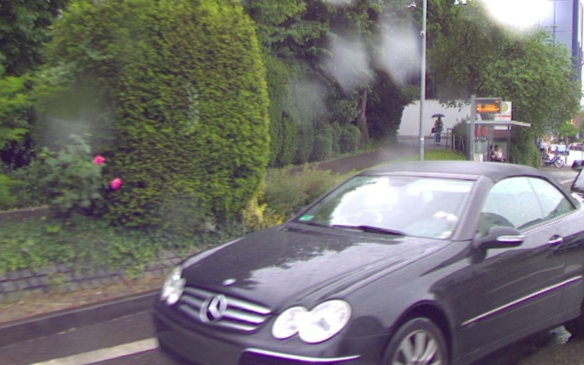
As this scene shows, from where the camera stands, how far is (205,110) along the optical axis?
775 cm

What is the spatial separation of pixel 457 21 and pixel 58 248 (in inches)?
1323

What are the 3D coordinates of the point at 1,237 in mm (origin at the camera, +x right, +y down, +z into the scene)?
(-2956, 533, 6560)

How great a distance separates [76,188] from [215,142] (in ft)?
5.95

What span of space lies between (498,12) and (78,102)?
107 ft

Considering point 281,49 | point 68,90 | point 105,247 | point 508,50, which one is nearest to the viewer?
point 105,247

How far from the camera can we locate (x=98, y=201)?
277 inches

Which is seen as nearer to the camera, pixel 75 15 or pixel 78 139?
pixel 78 139

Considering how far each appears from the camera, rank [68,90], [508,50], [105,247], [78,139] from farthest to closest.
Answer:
[508,50], [68,90], [105,247], [78,139]

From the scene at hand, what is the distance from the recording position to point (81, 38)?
7410 mm

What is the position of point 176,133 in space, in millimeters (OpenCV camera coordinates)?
(-1321, -545, 7446)

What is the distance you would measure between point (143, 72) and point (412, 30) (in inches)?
1107

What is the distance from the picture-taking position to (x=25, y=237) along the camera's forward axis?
6.56m

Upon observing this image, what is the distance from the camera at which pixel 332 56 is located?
2786cm

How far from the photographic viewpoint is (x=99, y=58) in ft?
23.1

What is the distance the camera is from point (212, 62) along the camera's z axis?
786 cm

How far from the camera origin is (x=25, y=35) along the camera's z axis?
12.0 m

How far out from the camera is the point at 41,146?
7.78 m

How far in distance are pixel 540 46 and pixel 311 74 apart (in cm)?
1424

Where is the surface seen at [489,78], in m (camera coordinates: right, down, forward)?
(10.07, -5.16, 34.52)

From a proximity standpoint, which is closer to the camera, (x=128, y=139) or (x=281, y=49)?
(x=128, y=139)

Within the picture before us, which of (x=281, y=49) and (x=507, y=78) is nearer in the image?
(x=281, y=49)

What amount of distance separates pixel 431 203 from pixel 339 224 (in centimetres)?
174
